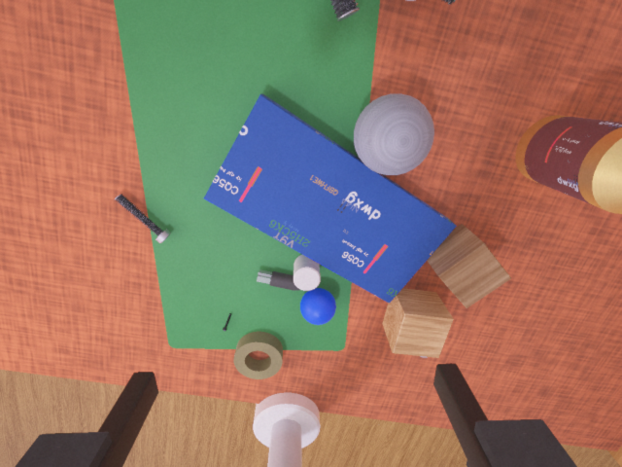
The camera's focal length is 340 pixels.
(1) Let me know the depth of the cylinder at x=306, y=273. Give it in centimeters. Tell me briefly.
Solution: That's 34.8 centimeters.
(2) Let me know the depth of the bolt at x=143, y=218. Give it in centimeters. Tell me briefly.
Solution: That's 34.3 centimeters.
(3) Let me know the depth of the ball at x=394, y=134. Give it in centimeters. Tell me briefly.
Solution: That's 26.2 centimeters.
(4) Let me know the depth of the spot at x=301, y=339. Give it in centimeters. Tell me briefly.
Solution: That's 42.2 centimeters.
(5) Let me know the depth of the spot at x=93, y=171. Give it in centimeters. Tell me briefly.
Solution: That's 33.5 centimeters.
